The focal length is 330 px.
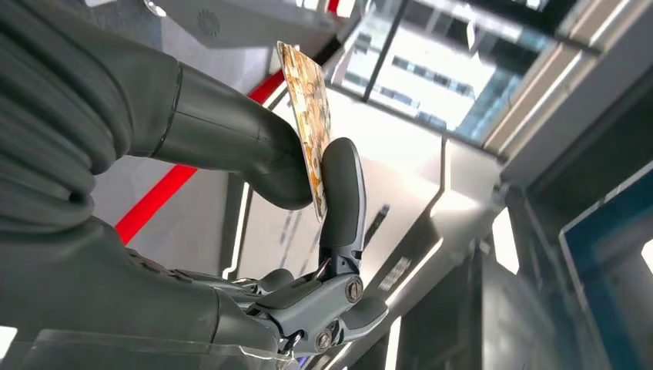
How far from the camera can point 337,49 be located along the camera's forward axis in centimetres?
103.4

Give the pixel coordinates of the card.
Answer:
(308,116)
